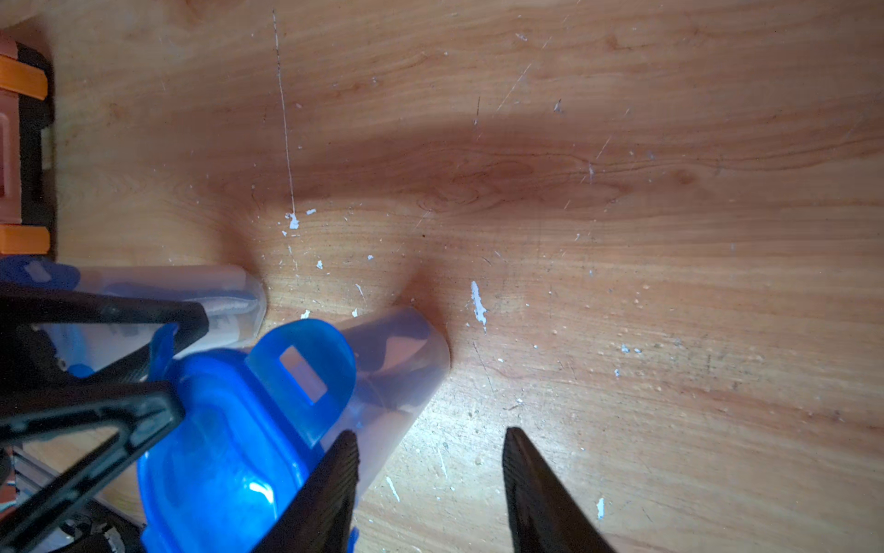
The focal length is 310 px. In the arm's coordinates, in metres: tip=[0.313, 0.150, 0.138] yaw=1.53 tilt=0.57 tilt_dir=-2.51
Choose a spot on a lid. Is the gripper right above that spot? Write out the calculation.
Lid: at (222, 477)
Spot straight below the gripper: (502, 345)
Error right in the image ≈ -0.082 m
Error up in the image ≈ -0.023 m
Image right, in the arm's axes = (cos(yaw), sin(yaw)) = (cos(1.53), sin(1.53)) = (0.041, 0.999)
Image up, in the arm's axes = (-sin(yaw), cos(yaw)) = (-0.999, 0.041)
Move = error right * image right + error up * image up = -0.082 * (0.041, 0.999) + (-0.023) * (-0.999, 0.041) = (0.020, -0.083) m
Target = tip + move = (0.313, 0.150) + (0.020, -0.083) = (0.333, 0.067) m
Length of the move = sqrt(0.020^2 + (-0.083)^2) = 0.085 m
Lined up (within 0.02 m)? 0.085 >= 0.02, so no
